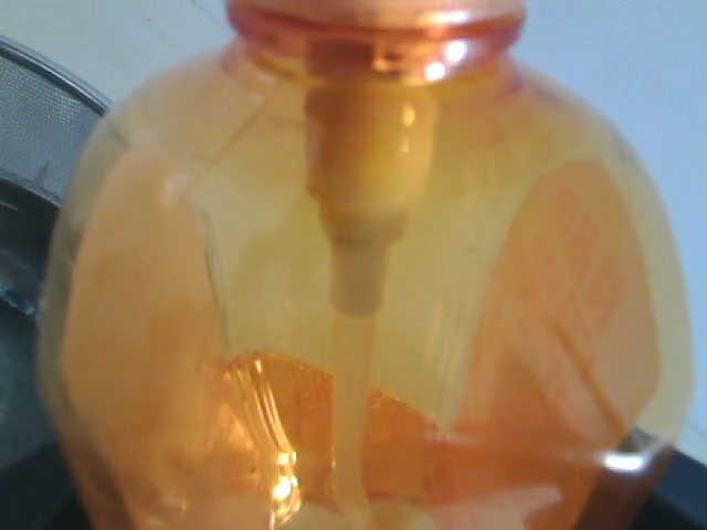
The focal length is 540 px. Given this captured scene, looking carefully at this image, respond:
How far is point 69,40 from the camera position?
287mm

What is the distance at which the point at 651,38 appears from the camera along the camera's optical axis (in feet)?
0.94

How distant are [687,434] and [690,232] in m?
0.15

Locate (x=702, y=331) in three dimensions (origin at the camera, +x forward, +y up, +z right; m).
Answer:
(0.366, -0.060, 0.232)

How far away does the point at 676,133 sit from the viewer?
0.31 metres

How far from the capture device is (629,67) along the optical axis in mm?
300

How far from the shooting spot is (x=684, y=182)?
320 mm

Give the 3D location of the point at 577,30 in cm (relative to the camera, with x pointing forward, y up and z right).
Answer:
(30.1, 11.6, 12.3)

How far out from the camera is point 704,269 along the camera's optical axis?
0.34 meters

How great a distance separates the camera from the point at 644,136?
0.32 metres

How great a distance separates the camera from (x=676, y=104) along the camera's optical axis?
30.0cm

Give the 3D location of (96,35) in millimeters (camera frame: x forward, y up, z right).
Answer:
(287, 108, -134)

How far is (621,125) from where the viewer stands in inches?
12.53
